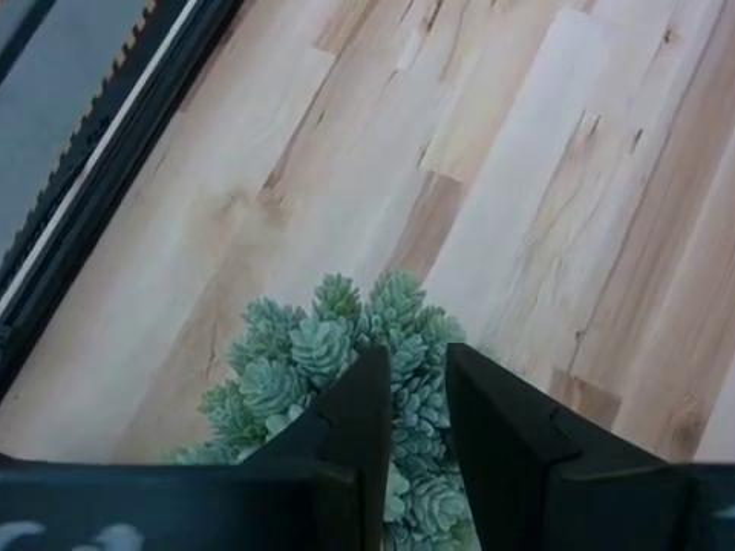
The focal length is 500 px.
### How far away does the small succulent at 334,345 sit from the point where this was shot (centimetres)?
The depth is 17.8 cm.

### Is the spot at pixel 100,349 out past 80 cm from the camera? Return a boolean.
false

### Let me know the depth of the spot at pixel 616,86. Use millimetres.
Roughly 327 mm from the viewpoint.

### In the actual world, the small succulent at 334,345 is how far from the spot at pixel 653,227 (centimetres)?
It comes to 22.9 cm.

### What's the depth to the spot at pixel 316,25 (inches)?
I'd estimate 14.9 in.

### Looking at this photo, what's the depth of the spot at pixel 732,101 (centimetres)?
31.2 cm.

